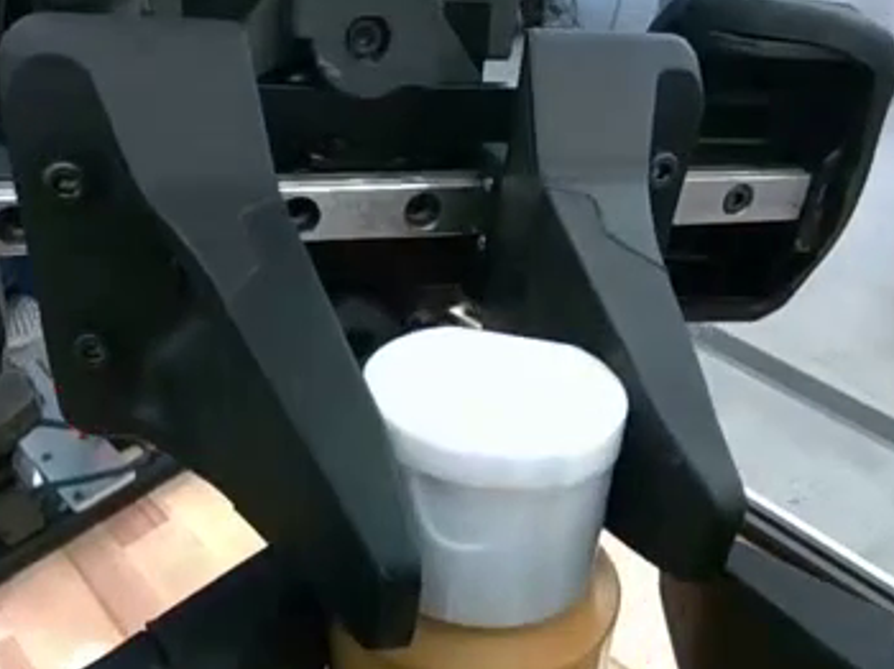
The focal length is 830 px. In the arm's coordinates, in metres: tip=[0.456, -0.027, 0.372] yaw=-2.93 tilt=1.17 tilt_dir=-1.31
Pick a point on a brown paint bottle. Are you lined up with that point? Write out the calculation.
Brown paint bottle: at (481, 611)
Where the gripper would land, going straight down: (518, 564)
Error right in the picture: about -0.003 m
Error up in the picture: about -0.021 m
Picture right, in the arm's axes = (cos(yaw), sin(yaw)) = (cos(-2.93), sin(-2.93)) = (-0.978, -0.210)
Picture up, in the arm's axes = (-sin(yaw), cos(yaw)) = (0.210, -0.978)
Move = error right * picture right + error up * picture up = -0.003 * (-0.978, -0.210) + (-0.021) * (0.210, -0.978) = (-0.001, 0.021) m
Goal = tip + move = (0.456, -0.027) + (-0.001, 0.021) = (0.455, -0.006) m
Distance to move = sqrt((-0.001)^2 + 0.021^2) = 0.021 m
Lined up (within 0.02 m)? 0.021 >= 0.02, so no
